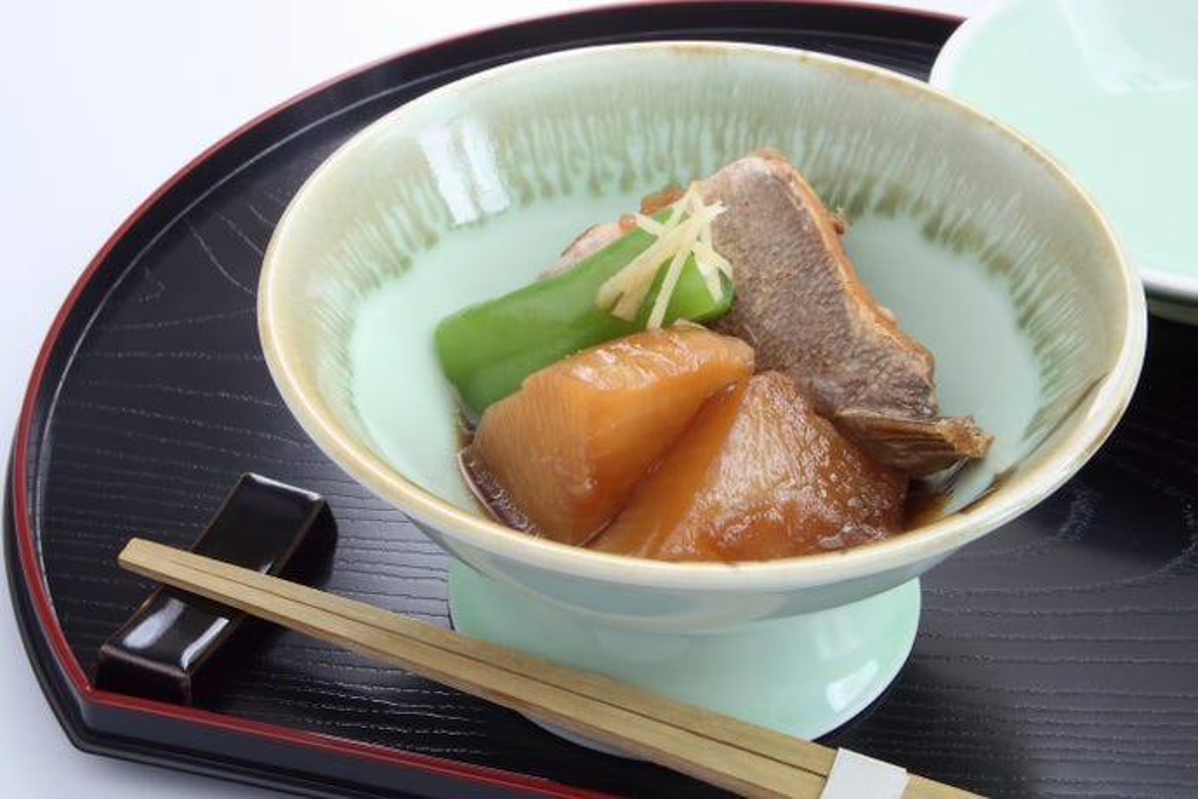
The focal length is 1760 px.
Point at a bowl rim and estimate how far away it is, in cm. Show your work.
Pixel: (709, 575)
Edges: (278, 388), (1125, 395)
Size in pixels = √((1125 - 278)² + (395 - 388)²) = 847 px
Real size ≈ 13.1 cm
Distance = focal length · real size / size in pixels = 1760 · 13.1 / 847 = 27.2 cm
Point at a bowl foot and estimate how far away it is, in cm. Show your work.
Pixel: (721, 662)
Edges: (454, 624), (898, 669)
Size in pixels = √((898 - 454)² + (669 - 624)²) = 446 px
Real size ≈ 8.3 cm
Distance = focal length · real size / size in pixels = 1760 · 8.3 / 446 = 32.8 cm
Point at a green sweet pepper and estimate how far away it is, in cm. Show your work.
Pixel: (559, 320)
Edges: (441, 365), (723, 275)
Size in pixels = √((723 - 441)² + (365 - 275)²) = 296 px
Real size ≈ 5.6 cm
Distance = focal length · real size / size in pixels = 1760 · 5.6 / 296 = 33.3 cm
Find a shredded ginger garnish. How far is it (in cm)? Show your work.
Pixel: (672, 250)
Edges: (613, 315), (723, 205)
Size in pixels = √((723 - 613)² + (315 - 205)²) = 156 px
Real size ≈ 2.9 cm
Distance = focal length · real size / size in pixels = 1760 · 2.9 / 156 = 32.7 cm
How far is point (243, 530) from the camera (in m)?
0.346
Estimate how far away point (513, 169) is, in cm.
35.8
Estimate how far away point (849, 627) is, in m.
0.332
